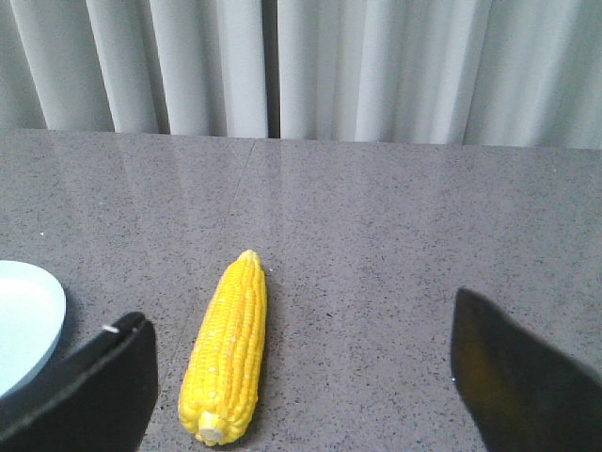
Relative to the gripper, how far over to the left or right is the corn at 218,395?
a: right 54 mm b: left 54 mm
Answer:
b
Check whether the plate at 32,296 sits less than 530 mm away from the jaw tips.
a: Yes b: No
Answer:
a
After a 93 mm push forward along its pointing axis, is the end effector still shy of the corn at 218,395?
a: Yes b: No
Answer:
a
Relative to the claw's center line in the wrist camera, how far up or down is the corn at 218,395?
a: down 137 mm b: up 137 mm
Answer:
a
